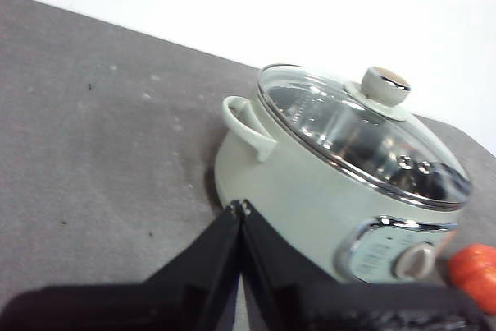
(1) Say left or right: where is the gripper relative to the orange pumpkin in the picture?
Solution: left
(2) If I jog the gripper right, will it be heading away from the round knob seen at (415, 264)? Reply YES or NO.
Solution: NO.
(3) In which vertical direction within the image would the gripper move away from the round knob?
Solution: up
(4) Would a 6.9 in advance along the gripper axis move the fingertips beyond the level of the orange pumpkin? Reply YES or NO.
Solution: NO.
